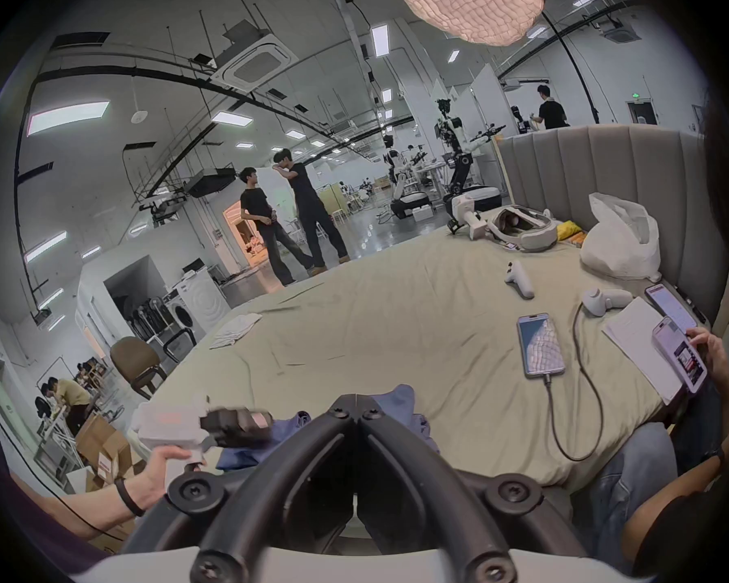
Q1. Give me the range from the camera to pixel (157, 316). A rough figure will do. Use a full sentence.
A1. The scene depth at pixel (157, 316) is 5.1 meters.

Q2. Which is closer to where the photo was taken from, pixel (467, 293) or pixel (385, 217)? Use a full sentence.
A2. In the comparison between pixel (467, 293) and pixel (385, 217), the closer to the camera is pixel (467, 293).

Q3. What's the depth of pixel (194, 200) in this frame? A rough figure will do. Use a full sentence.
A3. Relative to the camera, pixel (194, 200) sits at a depth of 6.1 meters.

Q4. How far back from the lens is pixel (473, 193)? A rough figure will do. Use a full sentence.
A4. The estimated depth of pixel (473, 193) from the camera is 2.4 meters.

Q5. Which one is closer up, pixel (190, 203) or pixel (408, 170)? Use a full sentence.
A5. Comparing pixel (190, 203) and pixel (408, 170), the smaller distance from the camera belongs to pixel (408, 170).

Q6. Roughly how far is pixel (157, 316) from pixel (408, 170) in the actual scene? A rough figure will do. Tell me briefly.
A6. Straight-line distance, pixel (157, 316) to pixel (408, 170): 7.7 meters.

